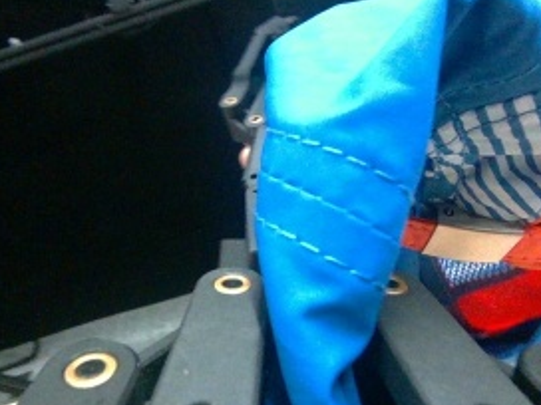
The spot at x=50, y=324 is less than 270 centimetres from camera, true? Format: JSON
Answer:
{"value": true}
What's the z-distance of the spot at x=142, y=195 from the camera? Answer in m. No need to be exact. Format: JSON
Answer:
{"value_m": 1.24}
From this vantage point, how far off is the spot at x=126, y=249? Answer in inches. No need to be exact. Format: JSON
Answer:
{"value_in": 52}
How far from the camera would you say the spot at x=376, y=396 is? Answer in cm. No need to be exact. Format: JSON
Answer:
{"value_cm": 7}
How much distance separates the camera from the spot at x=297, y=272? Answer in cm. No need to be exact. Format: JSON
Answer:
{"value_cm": 7}
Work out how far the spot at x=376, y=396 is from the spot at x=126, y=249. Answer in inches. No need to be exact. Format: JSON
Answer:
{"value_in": 53}
